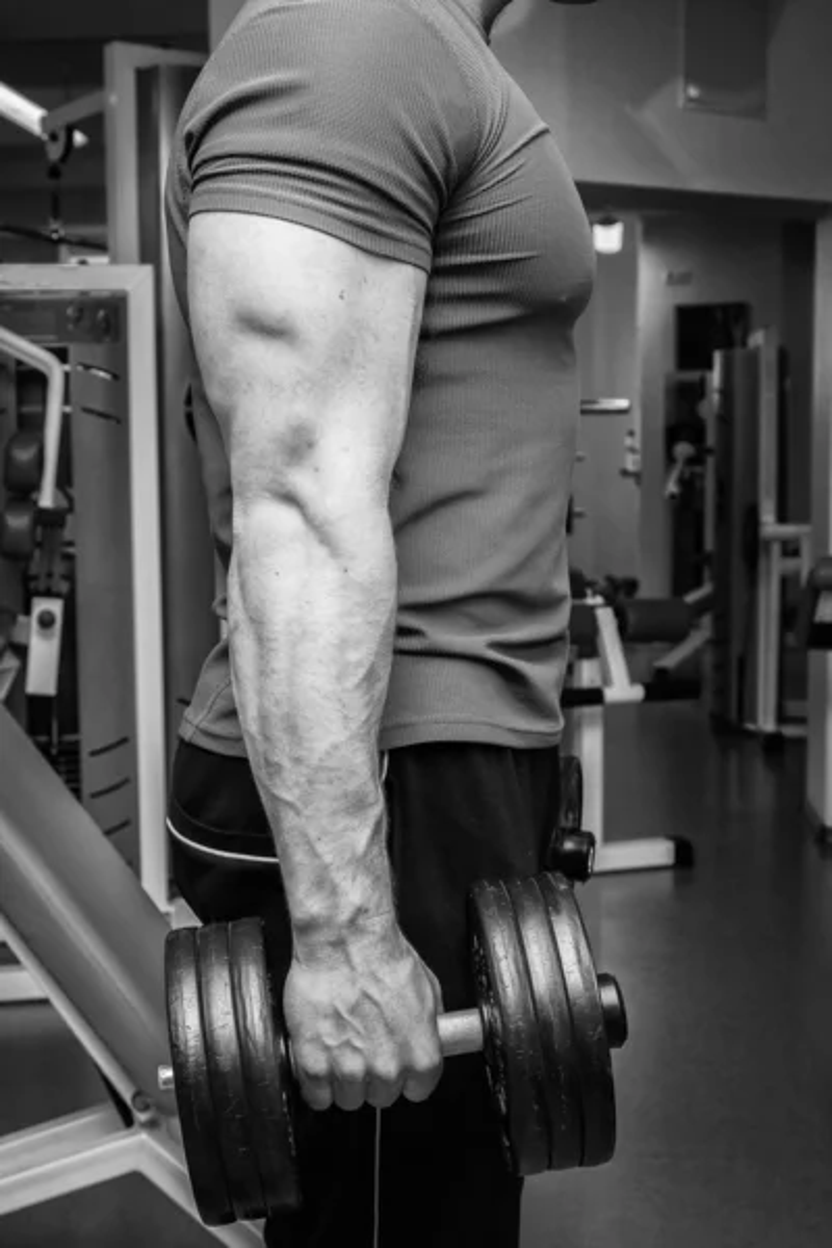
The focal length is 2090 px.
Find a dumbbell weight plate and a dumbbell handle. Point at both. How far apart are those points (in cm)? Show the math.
Dumbbell weight plate: at (194, 1080), depth ≈ 162.4 cm
Dumbbell handle: at (471, 1028), depth ≈ 164.2 cm
Offset in the image plane ≈ 21.9 cm
Depth offset = 164.2 - 162.4 = 1.8 cm
Straight-line distance = √(offset in the image plane² + depth offset²) = √(21.9² + 1.8²) = 22.0 cm
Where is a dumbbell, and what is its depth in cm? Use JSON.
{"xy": [506, 1024], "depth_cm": 162.5}
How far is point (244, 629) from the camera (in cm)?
159.5
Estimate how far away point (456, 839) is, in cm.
174.9
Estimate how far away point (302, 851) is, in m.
1.577
